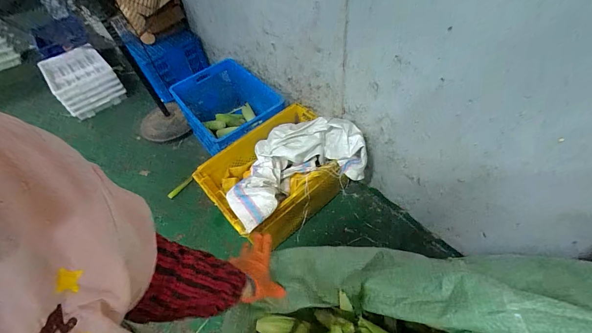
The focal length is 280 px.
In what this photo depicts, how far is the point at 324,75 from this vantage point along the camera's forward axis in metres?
1.121

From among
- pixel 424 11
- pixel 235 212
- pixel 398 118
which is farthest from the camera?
pixel 235 212

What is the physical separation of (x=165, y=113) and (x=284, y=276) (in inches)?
70.91

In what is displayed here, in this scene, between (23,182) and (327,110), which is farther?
(327,110)

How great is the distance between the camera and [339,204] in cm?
135.3

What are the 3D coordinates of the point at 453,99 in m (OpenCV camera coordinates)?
(0.408, -0.175, 0.734)

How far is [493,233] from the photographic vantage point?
0.915 m

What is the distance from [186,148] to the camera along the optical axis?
1.855 metres

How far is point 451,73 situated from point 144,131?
6.453ft

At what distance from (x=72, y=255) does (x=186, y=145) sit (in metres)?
1.776

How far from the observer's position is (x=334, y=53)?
982mm

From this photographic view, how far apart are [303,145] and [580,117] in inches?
30.59

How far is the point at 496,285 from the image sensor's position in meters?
0.433

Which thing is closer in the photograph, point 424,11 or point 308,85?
point 424,11

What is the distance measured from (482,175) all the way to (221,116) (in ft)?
5.036

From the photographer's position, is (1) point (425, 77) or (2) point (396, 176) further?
(2) point (396, 176)

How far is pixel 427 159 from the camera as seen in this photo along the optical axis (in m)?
0.935

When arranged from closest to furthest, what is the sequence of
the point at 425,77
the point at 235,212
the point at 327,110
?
the point at 425,77 → the point at 235,212 → the point at 327,110

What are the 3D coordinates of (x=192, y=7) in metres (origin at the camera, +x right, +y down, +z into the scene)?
(-0.840, -1.293, 2.297)

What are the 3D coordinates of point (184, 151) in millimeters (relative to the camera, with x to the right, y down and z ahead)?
(-736, -98, 1864)

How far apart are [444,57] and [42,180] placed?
0.768m

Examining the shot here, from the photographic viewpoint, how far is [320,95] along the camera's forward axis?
4.009ft

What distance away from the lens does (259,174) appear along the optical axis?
3.851ft
